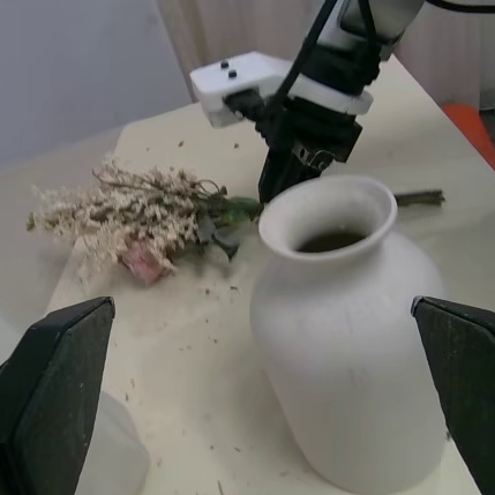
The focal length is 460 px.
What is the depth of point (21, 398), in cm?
6.3
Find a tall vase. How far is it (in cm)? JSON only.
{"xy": [332, 325], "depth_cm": 17.2}
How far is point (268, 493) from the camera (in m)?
0.227
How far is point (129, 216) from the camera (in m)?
0.369
